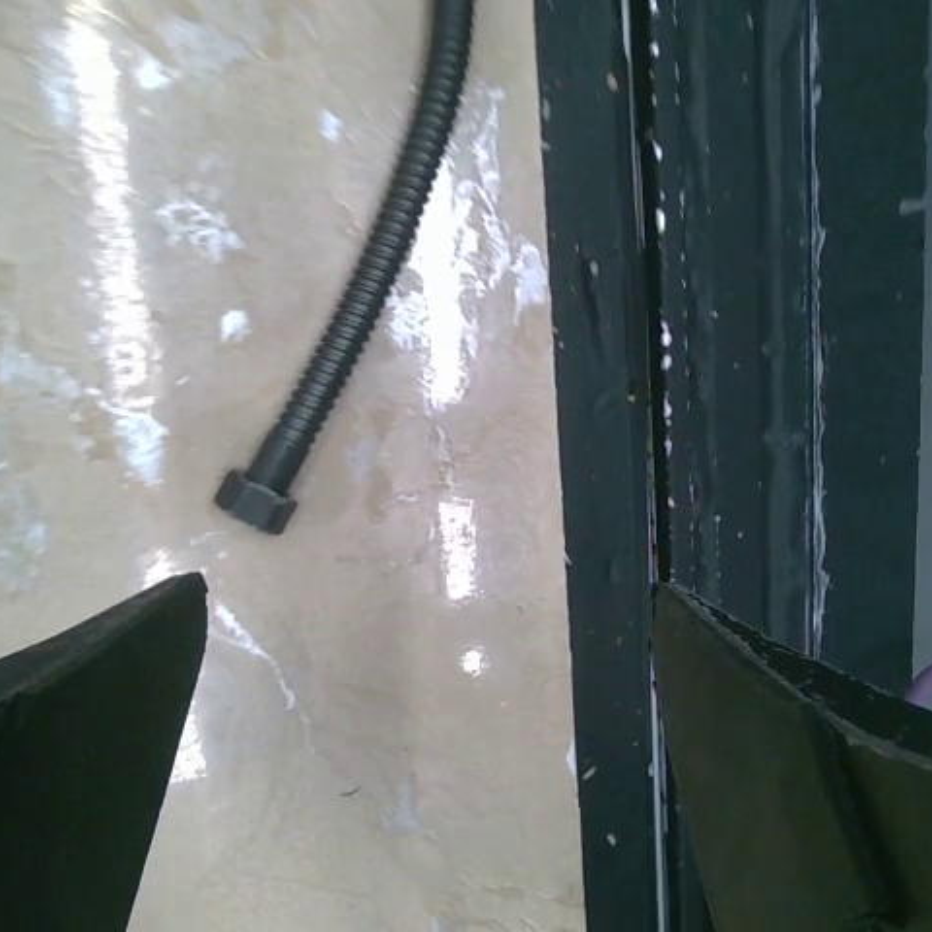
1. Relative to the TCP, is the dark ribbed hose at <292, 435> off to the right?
no
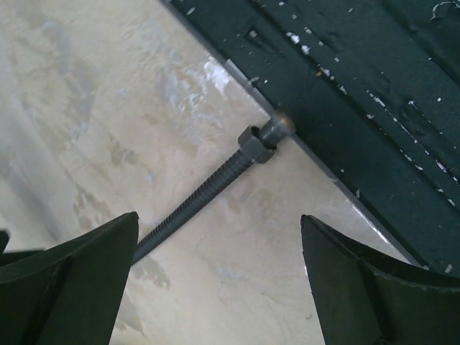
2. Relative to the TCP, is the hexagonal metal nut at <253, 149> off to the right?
yes
